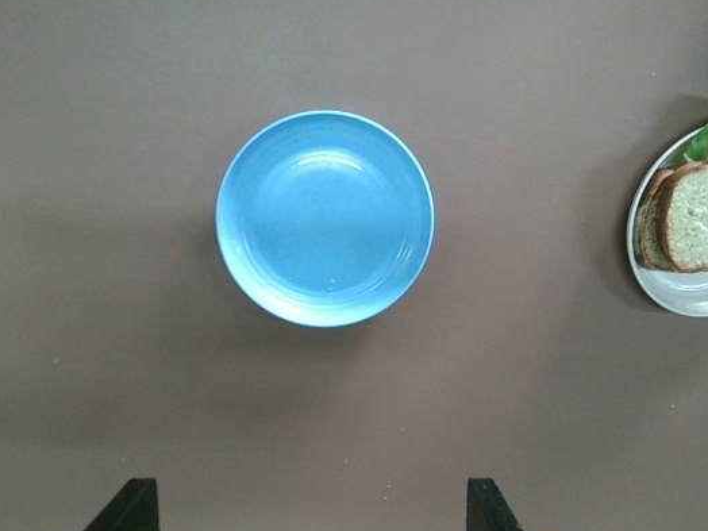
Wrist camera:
The estimated depth of point (681, 19) from the camera is 499 mm.
The range from the camera to point (257, 210) is 489 mm.
Point (127, 315) lies at roughly 507 mm from the camera.
The picture puts the plate at (703, 292) at a depth of 556 mm.
The distance between the camera and point (693, 288) comes out to 555 mm.
In this image, the depth of point (62, 273) is roughly 490 mm.
